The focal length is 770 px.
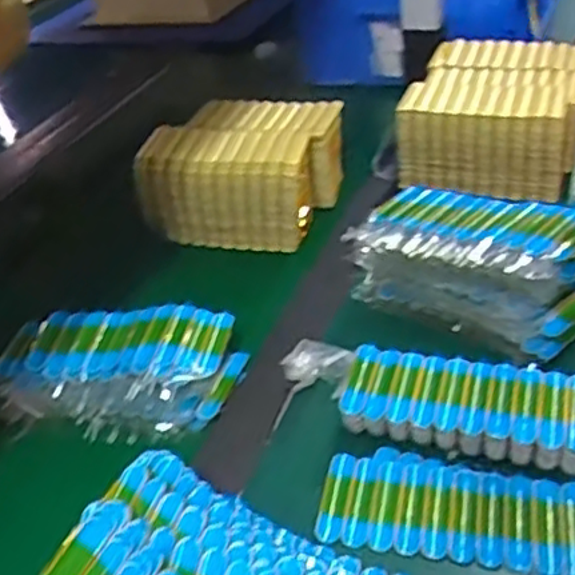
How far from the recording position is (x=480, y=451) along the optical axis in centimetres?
49.8

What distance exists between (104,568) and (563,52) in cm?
74.3

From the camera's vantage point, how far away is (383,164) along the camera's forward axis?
83.7cm

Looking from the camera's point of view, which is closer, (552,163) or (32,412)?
(32,412)

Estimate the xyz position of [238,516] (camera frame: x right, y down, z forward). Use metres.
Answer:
(-0.025, 0.116, 0.390)

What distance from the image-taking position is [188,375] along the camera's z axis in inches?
21.31

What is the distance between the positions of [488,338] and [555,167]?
23.1 cm

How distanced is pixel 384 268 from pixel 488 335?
0.099 metres

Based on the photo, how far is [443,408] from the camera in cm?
50.0

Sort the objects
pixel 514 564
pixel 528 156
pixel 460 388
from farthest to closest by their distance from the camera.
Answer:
pixel 528 156 > pixel 460 388 > pixel 514 564

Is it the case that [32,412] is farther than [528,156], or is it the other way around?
[528,156]

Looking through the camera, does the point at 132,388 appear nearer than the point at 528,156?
Yes

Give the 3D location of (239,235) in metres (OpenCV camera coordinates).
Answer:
(-0.046, -0.050, 0.739)

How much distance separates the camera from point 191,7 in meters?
1.357

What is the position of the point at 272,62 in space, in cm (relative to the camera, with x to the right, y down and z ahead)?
(-2.8, -42.5, 143.4)

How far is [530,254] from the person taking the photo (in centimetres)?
52.0

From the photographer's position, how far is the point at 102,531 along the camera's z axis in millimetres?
392

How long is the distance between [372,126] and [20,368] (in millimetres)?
606

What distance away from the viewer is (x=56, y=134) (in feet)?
4.475

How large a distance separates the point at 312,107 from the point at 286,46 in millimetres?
645

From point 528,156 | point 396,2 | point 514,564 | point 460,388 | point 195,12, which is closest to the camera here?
point 514,564

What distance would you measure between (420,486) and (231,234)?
34.4 centimetres

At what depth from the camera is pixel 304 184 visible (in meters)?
0.746
